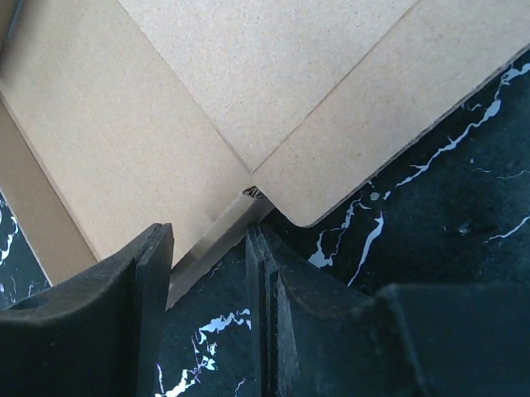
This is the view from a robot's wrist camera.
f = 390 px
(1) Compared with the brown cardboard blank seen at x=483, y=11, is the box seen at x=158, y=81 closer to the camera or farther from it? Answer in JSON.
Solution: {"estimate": "farther"}
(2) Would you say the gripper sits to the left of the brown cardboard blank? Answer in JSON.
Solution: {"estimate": true}
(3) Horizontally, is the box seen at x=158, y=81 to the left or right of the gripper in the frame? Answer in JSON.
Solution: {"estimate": "left"}
